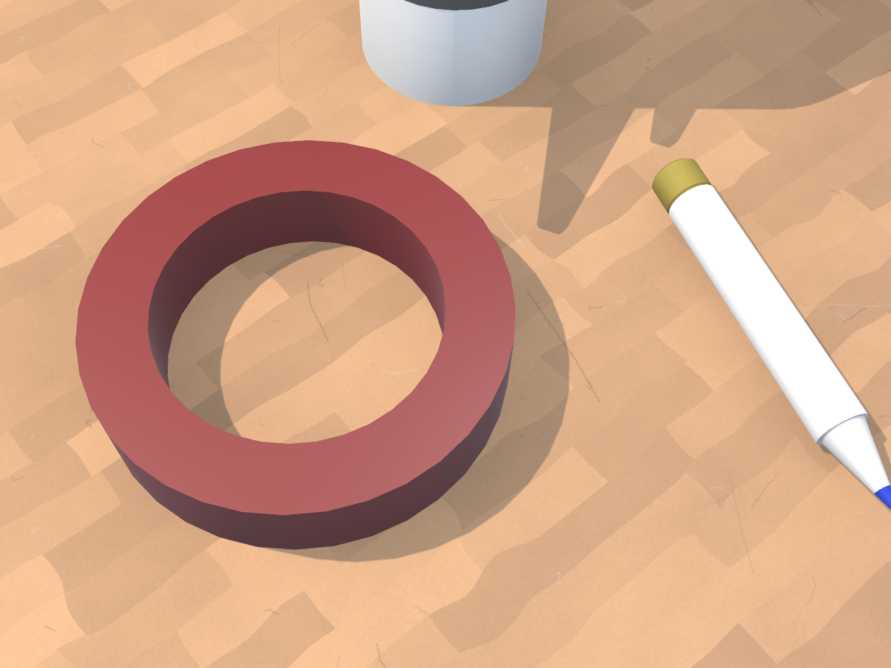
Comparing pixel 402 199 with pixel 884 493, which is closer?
pixel 884 493

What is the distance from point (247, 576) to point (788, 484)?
0.459ft

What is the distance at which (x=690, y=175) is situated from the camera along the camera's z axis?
31.0 cm

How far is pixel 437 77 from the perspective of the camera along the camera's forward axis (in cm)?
33.1

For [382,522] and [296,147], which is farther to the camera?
[296,147]

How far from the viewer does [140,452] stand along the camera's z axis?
25.3 centimetres

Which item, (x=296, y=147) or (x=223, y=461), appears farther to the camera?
(x=296, y=147)

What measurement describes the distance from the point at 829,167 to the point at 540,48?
0.100 metres

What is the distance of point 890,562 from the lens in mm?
267

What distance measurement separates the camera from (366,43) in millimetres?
343

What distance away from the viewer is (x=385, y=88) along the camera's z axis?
34.5 cm

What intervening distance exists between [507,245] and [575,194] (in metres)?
0.029

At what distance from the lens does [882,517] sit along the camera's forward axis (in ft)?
0.896

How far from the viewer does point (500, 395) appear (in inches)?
10.74

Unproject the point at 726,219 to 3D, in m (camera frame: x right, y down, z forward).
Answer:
(0.080, -0.032, 0.302)

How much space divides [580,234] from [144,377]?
5.21 inches

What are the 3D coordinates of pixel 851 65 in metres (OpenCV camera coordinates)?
(0.134, -0.089, 0.353)
